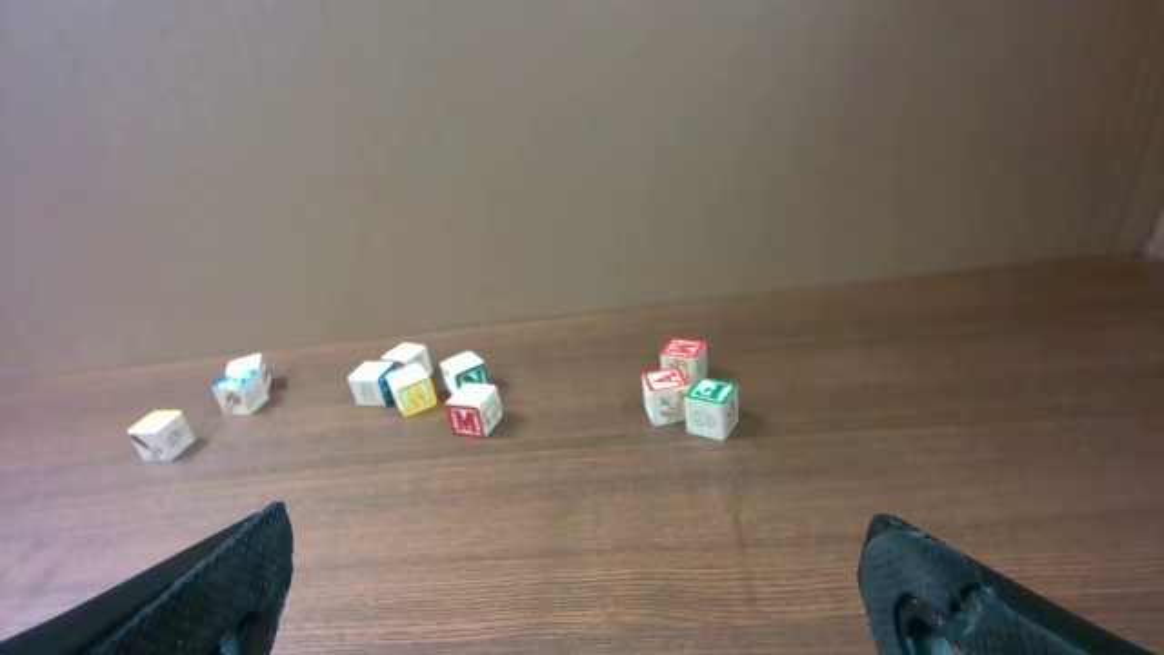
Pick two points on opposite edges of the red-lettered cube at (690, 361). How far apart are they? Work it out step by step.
Physical size ≈ 3.6 cm
Endpoints: (661, 361), (706, 361)
Apparent size = 706 - 661 = 45 px
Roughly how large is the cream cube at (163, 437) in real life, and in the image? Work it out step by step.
Physical size ≈ 4.4 cm
Endpoints: (149, 413), (174, 457)
Apparent size = √((174 - 149)² + (457 - 413)²) = 51 px
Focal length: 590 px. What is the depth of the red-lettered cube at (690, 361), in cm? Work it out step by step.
Distance = focal length · physical size / apparent size = 590 · 3.6 / 45 = 47.2 cm
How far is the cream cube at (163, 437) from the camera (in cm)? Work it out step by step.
Distance = focal length · physical size / apparent size = 590 · 4.4 / 51 = 50.9 cm
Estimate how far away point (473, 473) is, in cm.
41.9
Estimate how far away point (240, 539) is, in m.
0.08
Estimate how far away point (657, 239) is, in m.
0.61
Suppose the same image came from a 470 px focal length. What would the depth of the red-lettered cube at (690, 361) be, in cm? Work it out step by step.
Distance = focal length · physical size / apparent size = 470 · 3.6 / 45 = 37.6 cm
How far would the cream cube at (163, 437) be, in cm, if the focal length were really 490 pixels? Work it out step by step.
Distance = focal length · physical size / apparent size = 490 · 4.4 / 51 = 42.3 cm
